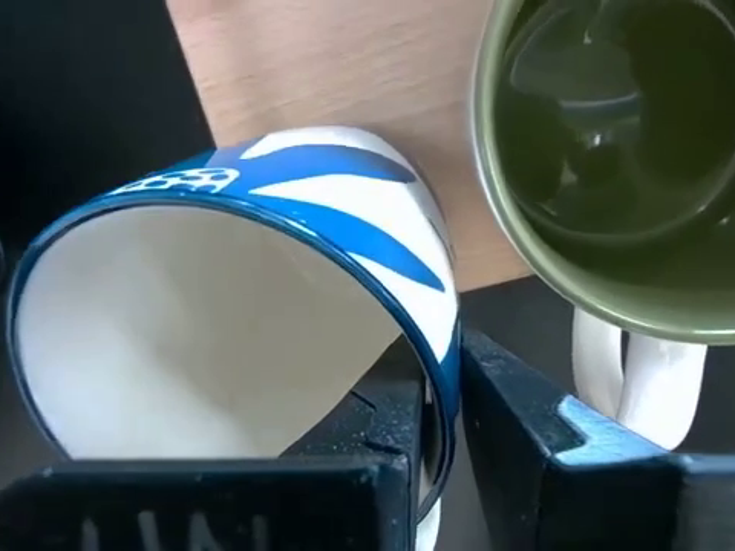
Prompt: Between point (406, 453) and point (668, 150), which is nearer the lens?
Response: The nearer to the camera, of point (668, 150) and point (406, 453), is point (406, 453).

Prompt: Depth to the olive green mug near (637, 153), please. (Unit: metres)
Response: In this image, the depth of the olive green mug near (637, 153) is roughly 0.156 meters.

Prompt: As seen in the photo, which lies farther from the camera: point (483, 444) or point (78, 112)?
Response: When point (483, 444) and point (78, 112) are compared by camera distance, the farther is point (78, 112).

Prompt: Point (19, 172) is how far from the camera, in metres?
Response: The range from the camera to point (19, 172) is 0.270 meters.

Prompt: Distance of point (170, 60) from the lens, in metres?
Response: The distance between the lens and point (170, 60) is 0.241 meters.

Prompt: what is distance of point (443, 524) to the camera
(Unit: metres)
Response: Point (443, 524) is at a depth of 0.272 meters.

